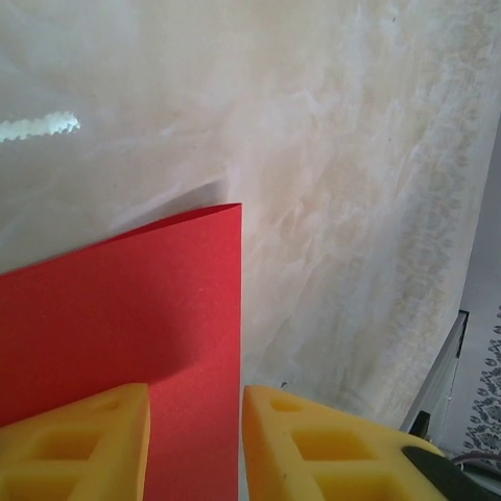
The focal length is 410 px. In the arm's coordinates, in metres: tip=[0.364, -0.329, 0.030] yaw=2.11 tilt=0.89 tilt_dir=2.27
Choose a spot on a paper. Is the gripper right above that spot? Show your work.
Paper: at (74, 334)
Where the gripper would land: (160, 384)
Error right in the picture ≈ -0.021 m
Error up in the picture ≈ 0.023 m
Picture right, in the arm's axes = (cos(yaw), sin(yaw)) = (cos(2.11), sin(2.11)) = (-0.513, 0.858)
Picture up, in the arm's axes = (-sin(yaw), cos(yaw)) = (-0.858, -0.513)
Move = error right · picture right + error up · picture up = -0.021 · (-0.513, 0.858) + 0.023 · (-0.858, -0.513) = (-0.009, -0.030) m
New position = tip + move = (0.364, -0.329) + (-0.009, -0.030) = (0.355, -0.359) m
Length of the move = √((-0.009)² + (-0.030)²) = 0.031 m
Lined up (within 0.02 m)? 0.031 ≥ 0.02, so no
